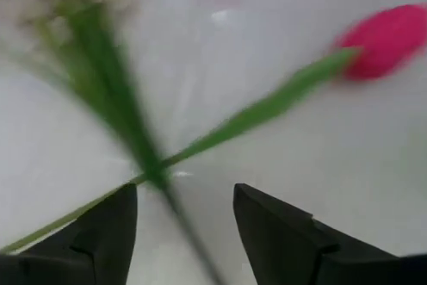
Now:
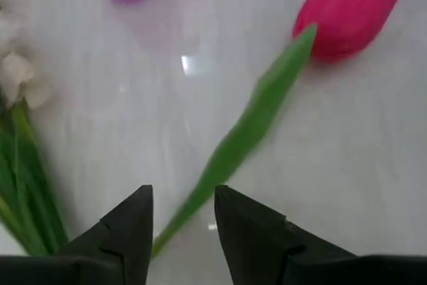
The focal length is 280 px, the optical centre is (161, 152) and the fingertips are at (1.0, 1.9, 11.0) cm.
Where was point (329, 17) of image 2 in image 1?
[368, 45]
